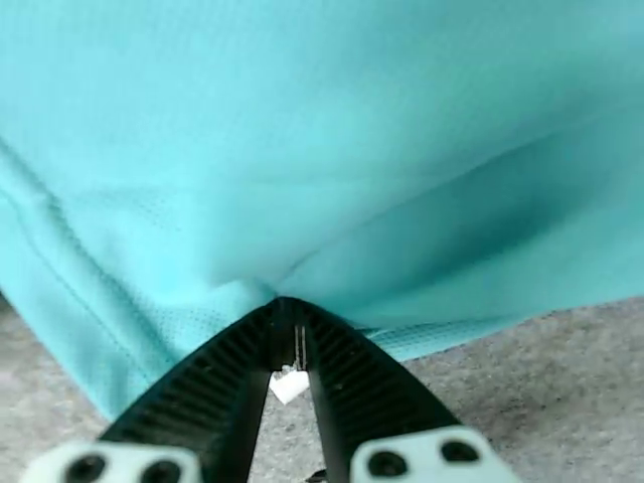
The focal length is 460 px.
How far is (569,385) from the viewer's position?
0.495ft

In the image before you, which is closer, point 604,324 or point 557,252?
point 557,252

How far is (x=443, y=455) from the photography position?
75 millimetres

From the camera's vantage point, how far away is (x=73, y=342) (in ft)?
0.382

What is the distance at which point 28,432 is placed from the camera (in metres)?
0.139

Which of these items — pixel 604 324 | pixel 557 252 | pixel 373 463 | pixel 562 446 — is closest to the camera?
pixel 373 463

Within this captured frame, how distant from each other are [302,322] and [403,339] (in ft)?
0.091

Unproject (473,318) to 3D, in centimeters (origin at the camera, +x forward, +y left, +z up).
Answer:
(11.8, -4.2, -2.1)

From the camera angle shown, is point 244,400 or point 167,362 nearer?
point 244,400

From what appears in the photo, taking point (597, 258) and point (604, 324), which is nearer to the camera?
point (597, 258)

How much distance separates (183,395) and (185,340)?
0.032 m

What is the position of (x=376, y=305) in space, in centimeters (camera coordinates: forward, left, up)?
(11.7, -1.7, -1.8)

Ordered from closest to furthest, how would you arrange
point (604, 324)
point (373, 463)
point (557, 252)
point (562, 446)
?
1. point (373, 463)
2. point (557, 252)
3. point (604, 324)
4. point (562, 446)

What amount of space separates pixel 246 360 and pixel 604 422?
148mm

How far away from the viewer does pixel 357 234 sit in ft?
0.354

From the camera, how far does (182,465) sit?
72 mm

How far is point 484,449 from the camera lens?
75 mm

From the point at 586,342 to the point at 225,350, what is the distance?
0.351ft

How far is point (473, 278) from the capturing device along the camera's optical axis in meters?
0.114

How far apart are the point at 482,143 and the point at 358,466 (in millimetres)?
67

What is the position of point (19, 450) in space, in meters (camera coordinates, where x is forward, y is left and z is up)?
(0.145, 0.092, -0.068)

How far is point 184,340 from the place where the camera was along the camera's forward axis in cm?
12.0

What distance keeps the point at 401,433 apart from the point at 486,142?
0.060 meters
